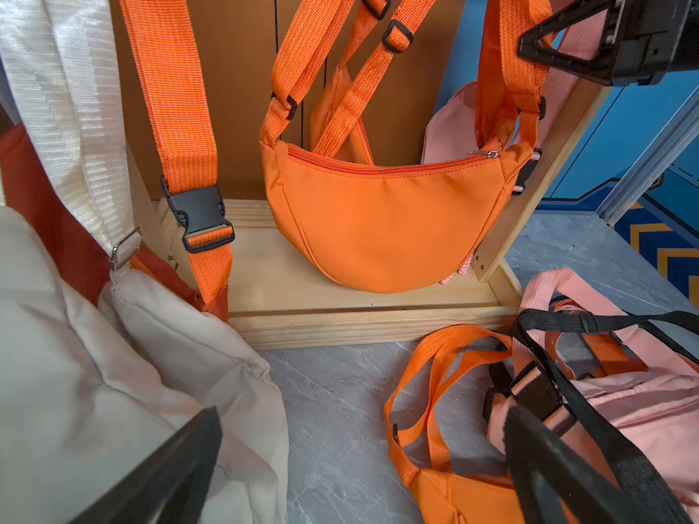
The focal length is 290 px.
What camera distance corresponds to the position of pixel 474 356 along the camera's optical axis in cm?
37.6

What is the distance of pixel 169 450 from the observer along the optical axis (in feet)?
0.25

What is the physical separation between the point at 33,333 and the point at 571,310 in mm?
566

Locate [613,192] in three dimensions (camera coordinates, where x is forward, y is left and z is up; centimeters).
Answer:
(74.5, -70.8, 17.4)

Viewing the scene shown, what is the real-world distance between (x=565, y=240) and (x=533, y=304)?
345mm

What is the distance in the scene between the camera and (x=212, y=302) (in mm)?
282

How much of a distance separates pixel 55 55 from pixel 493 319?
487 millimetres

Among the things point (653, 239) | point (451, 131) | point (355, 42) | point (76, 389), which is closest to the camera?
point (76, 389)

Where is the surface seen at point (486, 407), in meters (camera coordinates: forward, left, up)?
(0.357, -0.170, -0.168)

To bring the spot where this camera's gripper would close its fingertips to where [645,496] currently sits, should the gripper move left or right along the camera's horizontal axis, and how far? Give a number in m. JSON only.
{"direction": "right", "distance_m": 0.196}

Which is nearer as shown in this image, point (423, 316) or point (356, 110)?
point (356, 110)

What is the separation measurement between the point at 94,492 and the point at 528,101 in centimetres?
38.6

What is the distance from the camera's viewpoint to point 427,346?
15.99 inches

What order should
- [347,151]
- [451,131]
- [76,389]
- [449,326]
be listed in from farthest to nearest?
[451,131] → [449,326] → [347,151] → [76,389]

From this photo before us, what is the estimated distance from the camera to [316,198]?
1.098 feet

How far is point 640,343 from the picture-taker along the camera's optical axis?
0.40 m

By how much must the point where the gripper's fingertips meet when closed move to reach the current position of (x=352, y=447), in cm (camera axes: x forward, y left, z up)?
(23.6, 0.1, -14.6)

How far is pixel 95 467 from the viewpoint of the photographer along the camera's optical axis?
0.14m

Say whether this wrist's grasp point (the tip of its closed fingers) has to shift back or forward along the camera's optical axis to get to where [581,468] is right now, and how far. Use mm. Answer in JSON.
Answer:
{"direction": "back", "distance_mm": 31}

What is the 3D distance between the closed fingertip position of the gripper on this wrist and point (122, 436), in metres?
0.13

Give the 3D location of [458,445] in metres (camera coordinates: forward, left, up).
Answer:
(0.344, -0.129, -0.203)

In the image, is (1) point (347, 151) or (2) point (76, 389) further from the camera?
(1) point (347, 151)

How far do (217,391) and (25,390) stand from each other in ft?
0.58

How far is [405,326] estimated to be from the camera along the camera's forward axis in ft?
1.31

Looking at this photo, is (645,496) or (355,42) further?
(355,42)

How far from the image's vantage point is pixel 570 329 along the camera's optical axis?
40.2cm

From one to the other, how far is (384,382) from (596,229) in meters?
0.68
